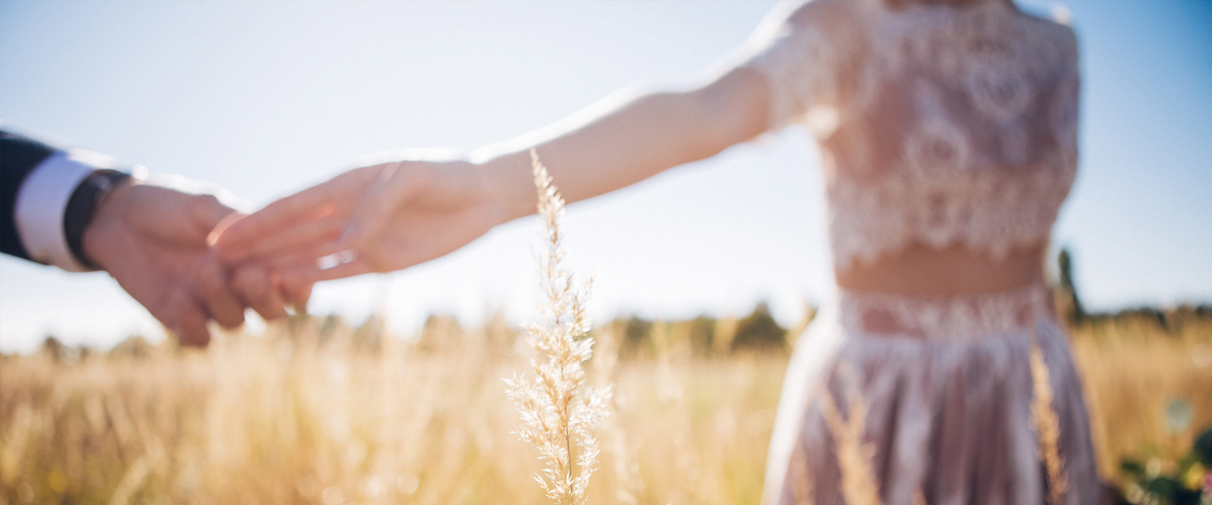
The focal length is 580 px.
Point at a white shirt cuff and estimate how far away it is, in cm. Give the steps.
Pixel: (53, 204)
Edges: (35, 261), (73, 149)
Apparent span = √((73 − 35)² + (261 − 149)²) = 118 px
True span ≈ 7.5 cm
Depth = focal length × true span ÷ apparent span = 580 × 7.5 ÷ 118 = 36.9 cm
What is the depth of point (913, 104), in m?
0.456
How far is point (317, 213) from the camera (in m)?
0.323
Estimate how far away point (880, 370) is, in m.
0.473
